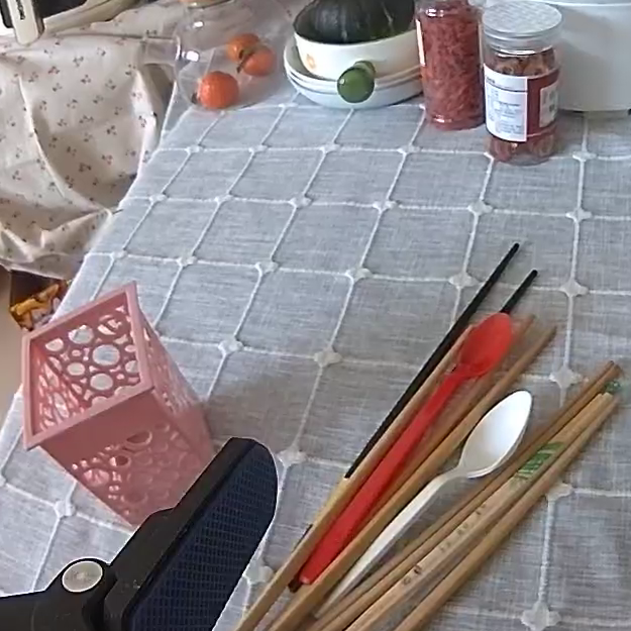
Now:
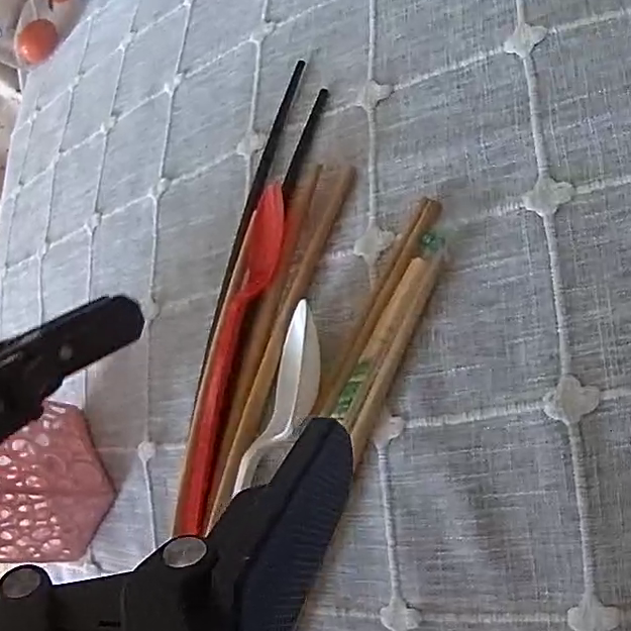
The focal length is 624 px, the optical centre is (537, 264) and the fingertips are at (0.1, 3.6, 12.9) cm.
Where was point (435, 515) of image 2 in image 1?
[586, 549]
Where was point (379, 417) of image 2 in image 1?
[555, 482]
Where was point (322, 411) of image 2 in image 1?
[511, 467]
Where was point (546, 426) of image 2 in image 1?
out of view
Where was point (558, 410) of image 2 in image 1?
out of view
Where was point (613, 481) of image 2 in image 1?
out of view
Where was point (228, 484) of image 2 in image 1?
[403, 500]
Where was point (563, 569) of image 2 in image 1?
out of view
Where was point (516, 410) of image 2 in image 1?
out of view
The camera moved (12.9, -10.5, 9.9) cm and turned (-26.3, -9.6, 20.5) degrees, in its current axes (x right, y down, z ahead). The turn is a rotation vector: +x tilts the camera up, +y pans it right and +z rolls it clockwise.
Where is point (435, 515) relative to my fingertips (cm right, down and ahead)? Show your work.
Match in image 1: (586, 549)
Lens distortion: large, but it mostly cancels out here
Corrected for the turn = (586, 549) rotated by (26.3, 9.6, -20.5) degrees = (728, 203)
Parallax in y = 203 - 515 = -312 px
Pixels from centre = 203 - 264 = -61 px
Depth = (focal length × move down - pixels from centre × move ahead) / parallax = (624 × (-10.5) - (-61) × 9.9) / (-312) = (-6552 - (-603.9)) / (-312) = -5948.1 / (-312) = 19.1 cm
Right of the camera ≈ -3.3 cm
Down from the camera ≈ 8.2 cm
Offset = (right, down, depth) - fingertips = (-3.3, 8.2, 19.1) - (0.1, 3.6, 12.9) = (-3.4, 4.6, 6.2) cm
Would the fingertips close on that exact spot? no
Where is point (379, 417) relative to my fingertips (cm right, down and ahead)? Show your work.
Match in image 1: (555, 482)
Lens distortion: small
Corrected for the turn = (555, 482) rotated by (26.3, 9.6, -20.5) degrees = (681, 155)
Parallax in x = 681 - 379 = 302 px
Pixels from centre = 681 - 537 = 144 px
Depth = (focal length × move right - pixels from centre × move ahead) / parallax = (624 × 12.9 - 144 × 9.9) / 302 = (8049.6 - 1425.6) / 302 = 6624 / 302 = 21.9 cm
Right of the camera ≈ -5.8 cm
Down from the camera ≈ 5.6 cm
Offset = (right, down, depth) - fingertips = (-5.8, 5.6, 21.9) - (0.1, 3.6, 12.9) = (-5.9, 2.0, 9.0) cm
Would the fingertips close on that exact spot? no
